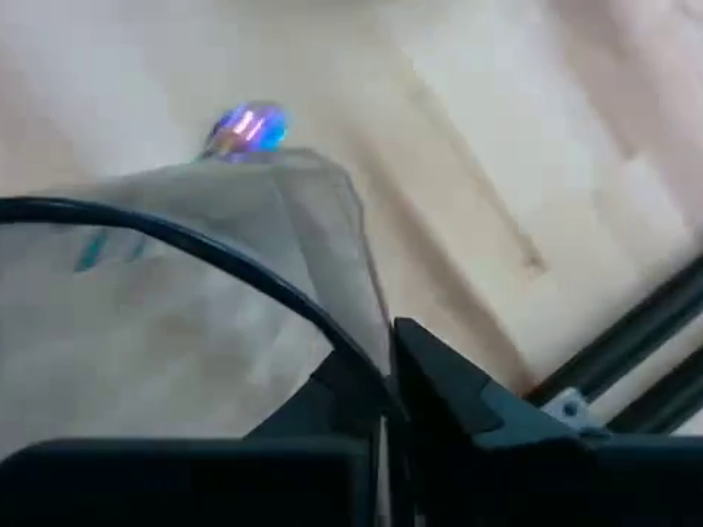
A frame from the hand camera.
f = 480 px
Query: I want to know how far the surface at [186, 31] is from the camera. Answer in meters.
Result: 0.266 m.
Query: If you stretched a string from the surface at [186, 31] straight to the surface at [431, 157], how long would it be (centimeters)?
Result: 15.7 cm.
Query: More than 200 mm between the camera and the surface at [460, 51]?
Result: Yes.
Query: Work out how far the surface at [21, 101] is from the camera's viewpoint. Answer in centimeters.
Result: 26.3 cm.
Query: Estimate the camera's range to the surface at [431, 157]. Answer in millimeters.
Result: 284 mm.
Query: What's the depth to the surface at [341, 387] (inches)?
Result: 2.8 in.
